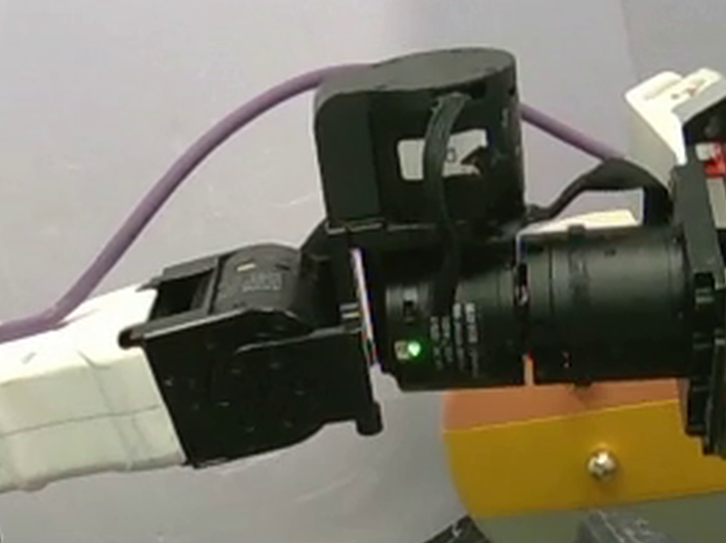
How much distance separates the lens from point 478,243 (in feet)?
1.25

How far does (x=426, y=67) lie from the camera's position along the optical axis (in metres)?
0.38

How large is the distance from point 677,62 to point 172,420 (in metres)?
0.72

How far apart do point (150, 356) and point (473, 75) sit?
0.465ft

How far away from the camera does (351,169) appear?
367 millimetres

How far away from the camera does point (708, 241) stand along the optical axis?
0.36 m

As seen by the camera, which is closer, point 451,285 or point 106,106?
point 451,285

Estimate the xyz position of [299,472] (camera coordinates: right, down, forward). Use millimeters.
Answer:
(-55, 175, 929)

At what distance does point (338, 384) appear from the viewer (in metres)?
0.37

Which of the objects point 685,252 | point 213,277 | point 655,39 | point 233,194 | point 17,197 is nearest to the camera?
point 685,252

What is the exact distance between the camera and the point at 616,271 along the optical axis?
37.4 centimetres

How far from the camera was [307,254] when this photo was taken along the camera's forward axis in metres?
0.41

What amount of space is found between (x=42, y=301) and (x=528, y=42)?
46.2 centimetres

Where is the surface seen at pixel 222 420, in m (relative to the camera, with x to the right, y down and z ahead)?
(-0.050, 0.053, 0.380)

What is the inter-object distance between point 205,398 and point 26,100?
461mm

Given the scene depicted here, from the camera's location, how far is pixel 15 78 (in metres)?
0.76

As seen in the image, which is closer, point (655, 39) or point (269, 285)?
point (269, 285)

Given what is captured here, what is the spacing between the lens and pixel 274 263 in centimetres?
40.5

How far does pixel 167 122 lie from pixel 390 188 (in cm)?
48.4

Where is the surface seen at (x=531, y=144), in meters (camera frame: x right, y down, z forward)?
(0.148, -0.109, 0.982)

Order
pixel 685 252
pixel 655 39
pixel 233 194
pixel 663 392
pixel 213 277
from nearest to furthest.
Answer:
1. pixel 685 252
2. pixel 213 277
3. pixel 663 392
4. pixel 233 194
5. pixel 655 39

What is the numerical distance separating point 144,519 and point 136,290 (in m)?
0.50

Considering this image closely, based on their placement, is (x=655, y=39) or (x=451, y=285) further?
(x=655, y=39)
